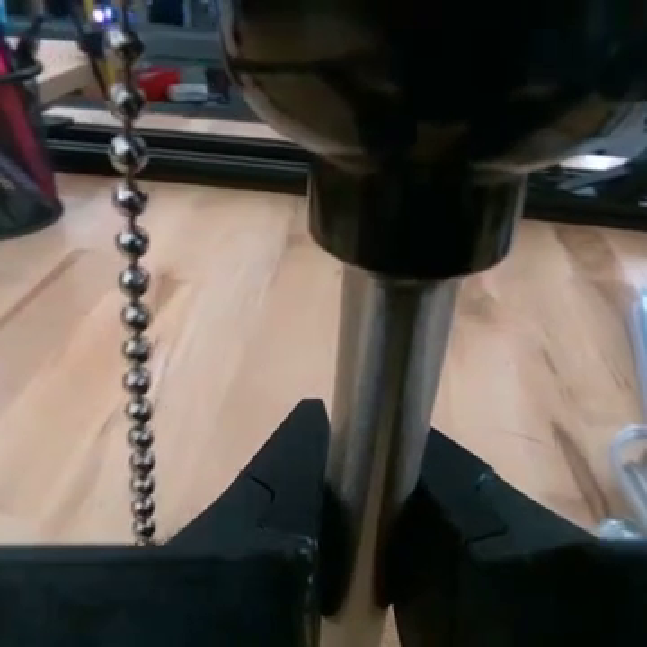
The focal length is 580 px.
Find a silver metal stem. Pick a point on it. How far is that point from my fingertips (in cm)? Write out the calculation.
Where the fingertips would meet: pixel (357, 428), depth: about 11.0 cm
Silver metal stem: pixel (396, 315), depth: about 6.5 cm
Ahead = object depth - fingertip depth = 6.5 - 11.0 = -4.5 cm
Right of the fingertips: about 0.0 cm
Down from the fingertips: about -2.0 cm
Straight-line distance = sqrt(ahead^2 + right^2 + down^2) = sqrt((-4.5)^2 + 0.0^2 + (-2.0)^2) = 4.9 cm
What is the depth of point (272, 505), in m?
0.065
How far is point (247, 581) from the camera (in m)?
0.035
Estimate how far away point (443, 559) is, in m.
0.065
